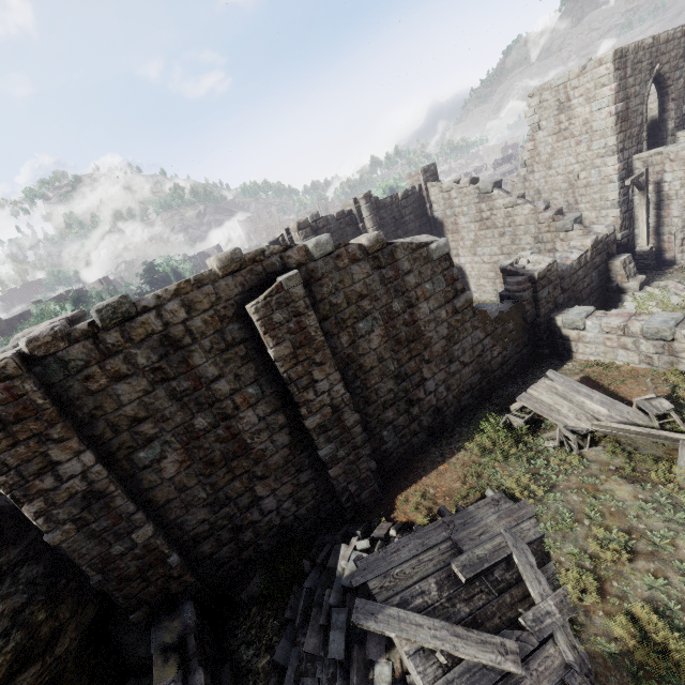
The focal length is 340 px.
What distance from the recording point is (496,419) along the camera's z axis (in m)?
10.9

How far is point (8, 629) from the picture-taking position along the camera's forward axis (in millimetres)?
6094

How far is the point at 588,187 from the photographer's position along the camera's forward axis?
1786cm

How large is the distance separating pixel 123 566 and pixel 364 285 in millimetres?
8037

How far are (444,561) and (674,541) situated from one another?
417 centimetres

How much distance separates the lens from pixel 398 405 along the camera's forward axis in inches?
400

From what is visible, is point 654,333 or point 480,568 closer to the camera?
point 480,568

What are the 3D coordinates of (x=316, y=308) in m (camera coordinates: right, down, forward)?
(-0.64, -0.82, 8.30)

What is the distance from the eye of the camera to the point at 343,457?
29.5 feet

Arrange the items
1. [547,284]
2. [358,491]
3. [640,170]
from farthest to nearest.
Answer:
[640,170], [547,284], [358,491]

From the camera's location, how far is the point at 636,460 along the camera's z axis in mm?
7738

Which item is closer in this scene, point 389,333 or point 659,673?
point 659,673

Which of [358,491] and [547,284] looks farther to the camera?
[547,284]

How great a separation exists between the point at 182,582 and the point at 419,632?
528cm

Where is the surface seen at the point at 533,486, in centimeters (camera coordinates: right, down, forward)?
(453, 341, 812)

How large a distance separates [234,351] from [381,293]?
4.08 m

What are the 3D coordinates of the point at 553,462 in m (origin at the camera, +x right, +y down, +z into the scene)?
(5.33, 3.04, 8.64)

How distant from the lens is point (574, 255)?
13555mm

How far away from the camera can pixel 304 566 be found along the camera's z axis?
26.9 ft

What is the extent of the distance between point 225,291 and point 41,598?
6950mm

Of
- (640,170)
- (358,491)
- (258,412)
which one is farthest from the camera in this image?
(640,170)

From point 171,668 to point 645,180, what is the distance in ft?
76.1

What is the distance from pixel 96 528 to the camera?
256 inches
